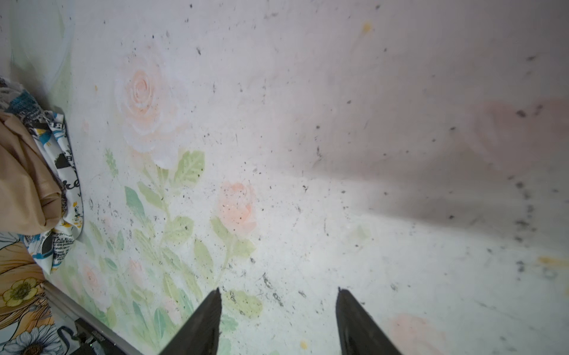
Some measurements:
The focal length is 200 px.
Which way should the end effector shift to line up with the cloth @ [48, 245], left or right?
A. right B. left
B
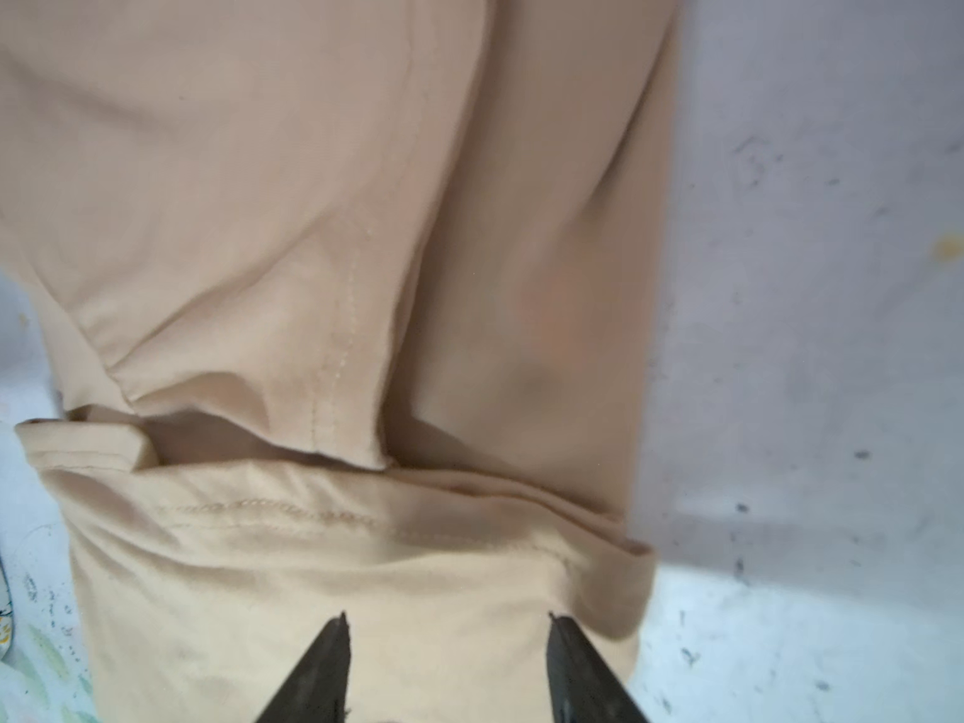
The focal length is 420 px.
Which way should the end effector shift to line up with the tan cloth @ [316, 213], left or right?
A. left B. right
A
